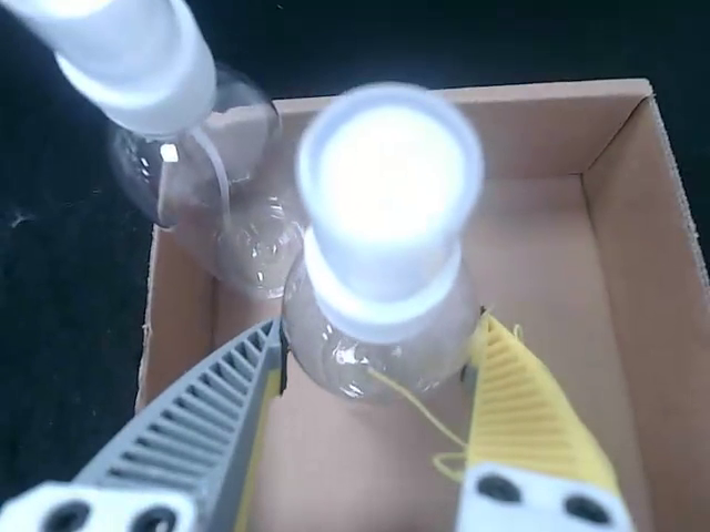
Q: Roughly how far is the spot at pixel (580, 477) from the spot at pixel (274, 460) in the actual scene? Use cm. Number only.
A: 12.5
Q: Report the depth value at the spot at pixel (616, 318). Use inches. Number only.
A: 7.3
